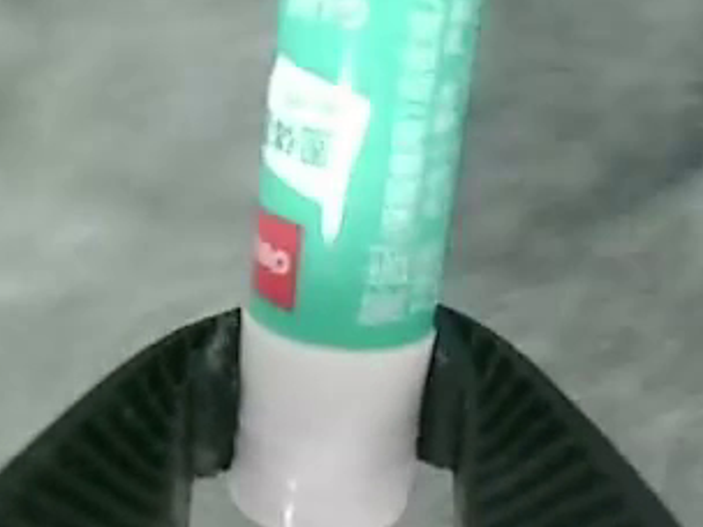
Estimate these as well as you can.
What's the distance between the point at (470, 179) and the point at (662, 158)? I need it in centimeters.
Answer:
3 cm.
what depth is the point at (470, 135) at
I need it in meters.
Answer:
0.16 m.
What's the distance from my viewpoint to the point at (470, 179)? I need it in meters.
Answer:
0.16 m.
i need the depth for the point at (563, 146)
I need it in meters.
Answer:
0.16 m.
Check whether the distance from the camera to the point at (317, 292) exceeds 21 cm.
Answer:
No.
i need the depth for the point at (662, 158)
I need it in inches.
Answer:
6 in.
